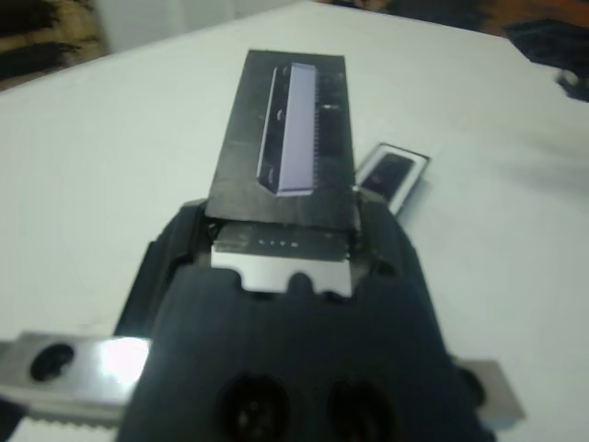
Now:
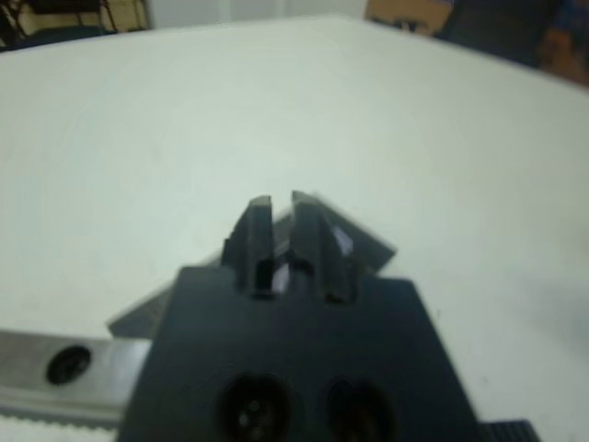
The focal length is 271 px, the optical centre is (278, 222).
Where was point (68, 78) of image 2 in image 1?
[134, 89]
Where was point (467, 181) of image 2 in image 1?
[458, 117]
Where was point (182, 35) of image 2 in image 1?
[191, 40]
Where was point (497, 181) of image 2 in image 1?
[476, 114]
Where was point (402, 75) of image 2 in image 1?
[385, 50]
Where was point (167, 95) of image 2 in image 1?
[223, 91]
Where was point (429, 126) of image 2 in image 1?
[420, 86]
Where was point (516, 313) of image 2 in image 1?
[505, 177]
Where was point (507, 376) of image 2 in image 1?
[508, 201]
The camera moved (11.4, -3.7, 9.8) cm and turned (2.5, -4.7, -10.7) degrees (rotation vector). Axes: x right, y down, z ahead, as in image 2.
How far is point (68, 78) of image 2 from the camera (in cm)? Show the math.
Same point in image 1: (134, 89)
Lens distortion: small
With the camera's turn undone = (134, 89) rotated by (-2.5, 4.7, 10.7) degrees = (188, 87)
Shift in x = 188 − 68 = 120 px
Pixels from centre = 188 − 278 = -90 px
Depth = (focal length × move right − pixels from centre × move ahead) / shift = (271 × 11.4 − (-90) × 9.8) / 120 = (3089.4 − (-882)) / 120 = 3971.4 / 120 = 33.1 cm
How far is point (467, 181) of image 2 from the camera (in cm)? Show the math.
Same point in image 1: (458, 117)
Lens distortion: small
With the camera's turn undone = (458, 117) rotated by (-2.5, 4.7, 10.7) degrees = (506, 163)
Shift in x = 506 − 467 = 39 px
Pixels from centre = 506 − 278 = 228 px
Depth = (focal length × move right − pixels from centre × move ahead) / shift = (271 × 11.4 − 228 × 9.8) / 39 = (3089.4 − 2234.4) / 39 = 855 / 39 = 21.9 cm
